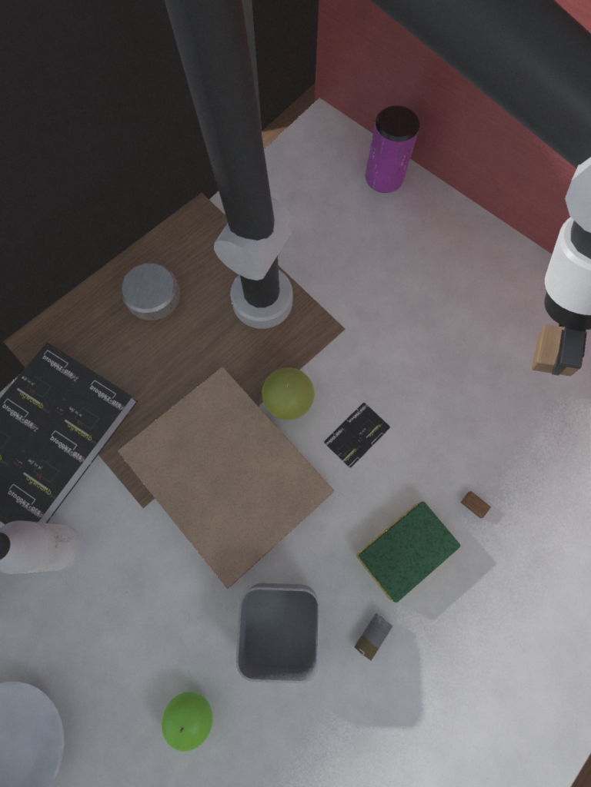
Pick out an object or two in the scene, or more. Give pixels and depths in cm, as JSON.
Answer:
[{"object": "battery", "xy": [373, 636], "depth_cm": 64.3}, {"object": "bin", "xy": [278, 633], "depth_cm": 66.4}]

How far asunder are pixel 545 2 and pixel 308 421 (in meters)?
0.546

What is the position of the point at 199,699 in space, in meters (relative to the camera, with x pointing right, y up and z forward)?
(-0.114, -0.365, 0.612)

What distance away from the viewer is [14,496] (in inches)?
27.11

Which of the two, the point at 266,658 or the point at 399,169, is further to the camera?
the point at 399,169

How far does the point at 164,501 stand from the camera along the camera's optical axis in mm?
691

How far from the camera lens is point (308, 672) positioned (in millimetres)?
604

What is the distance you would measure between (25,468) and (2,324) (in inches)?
23.75

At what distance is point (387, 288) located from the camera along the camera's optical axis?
0.814 metres

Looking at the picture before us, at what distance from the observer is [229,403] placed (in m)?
0.732

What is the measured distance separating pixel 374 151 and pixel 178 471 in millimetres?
567

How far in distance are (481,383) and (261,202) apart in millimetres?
428

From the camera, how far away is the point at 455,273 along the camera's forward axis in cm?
82.3

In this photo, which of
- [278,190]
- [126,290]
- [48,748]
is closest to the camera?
[48,748]

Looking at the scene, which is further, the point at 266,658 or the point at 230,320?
the point at 230,320

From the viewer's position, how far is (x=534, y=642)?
0.665 metres

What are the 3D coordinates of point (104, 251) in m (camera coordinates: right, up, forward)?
(-0.473, 0.351, 1.269)

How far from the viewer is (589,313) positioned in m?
0.427
